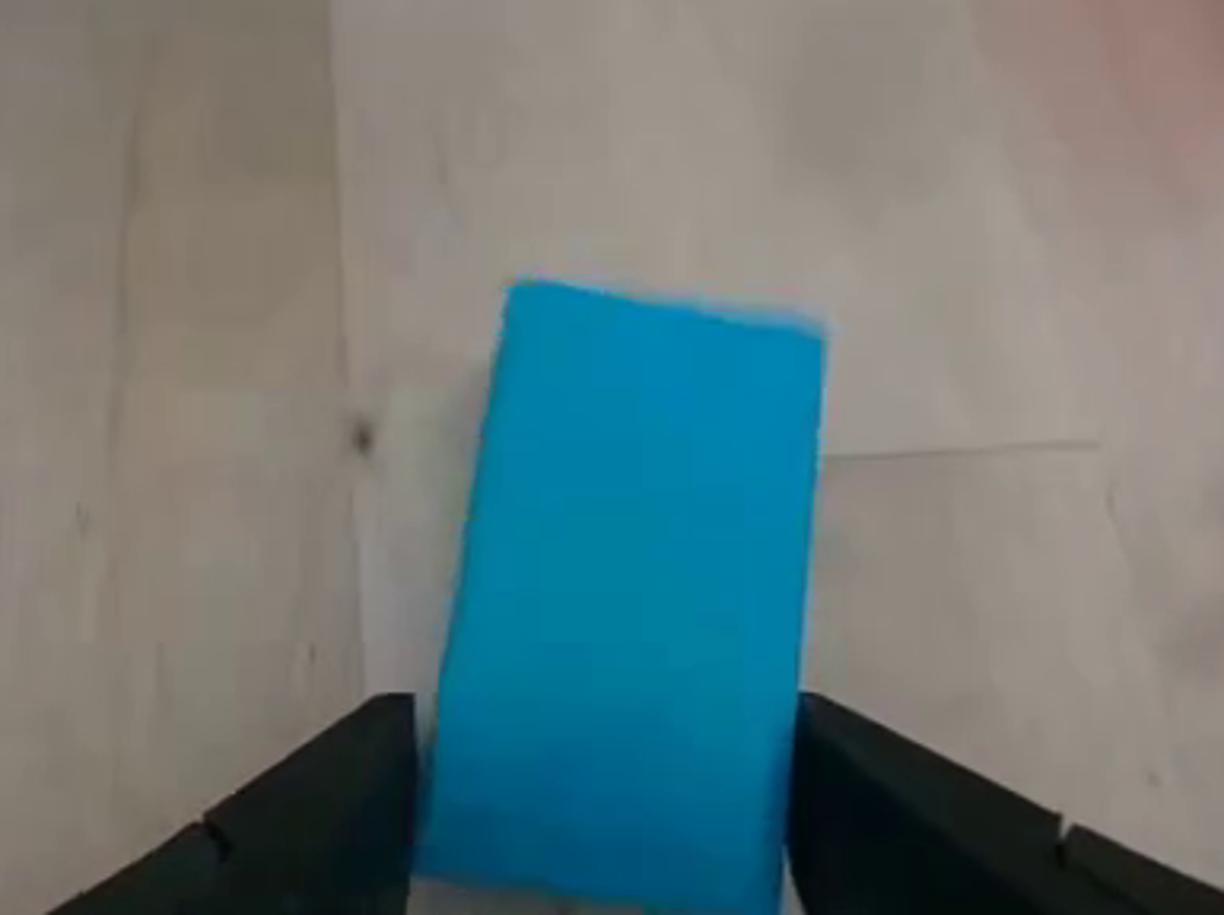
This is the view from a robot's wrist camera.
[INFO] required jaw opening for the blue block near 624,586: 3.3 cm
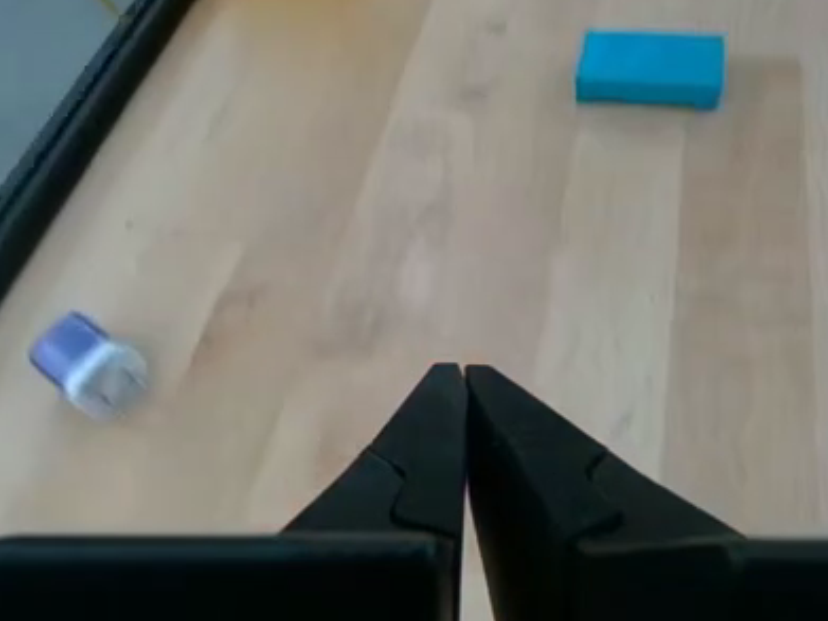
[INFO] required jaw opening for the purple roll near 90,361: 2.9 cm
